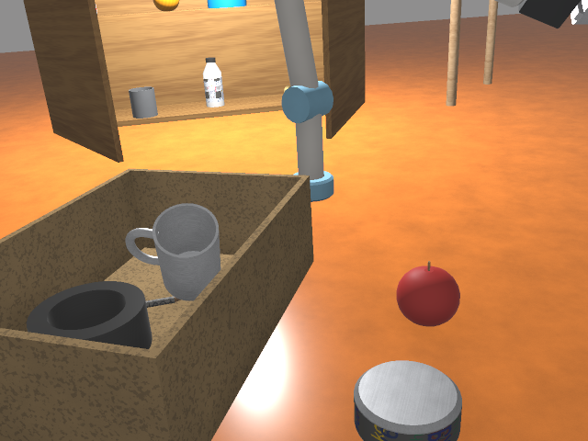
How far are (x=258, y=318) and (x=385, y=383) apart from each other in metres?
0.148

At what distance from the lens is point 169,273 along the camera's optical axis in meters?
0.605

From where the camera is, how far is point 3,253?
1.818 ft

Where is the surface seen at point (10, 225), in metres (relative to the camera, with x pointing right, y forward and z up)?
(-0.473, 0.923, -0.008)

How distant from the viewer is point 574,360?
51.8 centimetres

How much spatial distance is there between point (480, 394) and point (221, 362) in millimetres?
226

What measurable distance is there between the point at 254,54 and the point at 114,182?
117.3 cm

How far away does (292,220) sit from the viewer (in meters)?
0.634

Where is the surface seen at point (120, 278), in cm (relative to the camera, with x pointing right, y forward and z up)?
(-22.4, 71.7, -7.6)

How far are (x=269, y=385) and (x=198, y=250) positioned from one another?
0.744 ft

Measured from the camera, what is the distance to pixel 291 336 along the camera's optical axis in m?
0.581

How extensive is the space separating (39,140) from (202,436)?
50.64 inches

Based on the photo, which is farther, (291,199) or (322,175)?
(322,175)

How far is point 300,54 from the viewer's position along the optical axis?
87.1cm

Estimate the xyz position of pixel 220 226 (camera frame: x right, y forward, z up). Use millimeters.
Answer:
(-99, 750, -8)

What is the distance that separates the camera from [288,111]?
904 millimetres

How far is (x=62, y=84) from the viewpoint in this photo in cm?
137.0

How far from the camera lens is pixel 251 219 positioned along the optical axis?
28.83 inches

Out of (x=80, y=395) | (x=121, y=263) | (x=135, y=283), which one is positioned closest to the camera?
(x=80, y=395)

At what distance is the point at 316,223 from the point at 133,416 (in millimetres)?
508

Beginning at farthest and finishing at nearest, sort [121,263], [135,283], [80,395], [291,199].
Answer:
[121,263]
[135,283]
[291,199]
[80,395]

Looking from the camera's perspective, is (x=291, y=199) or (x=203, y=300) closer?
(x=203, y=300)
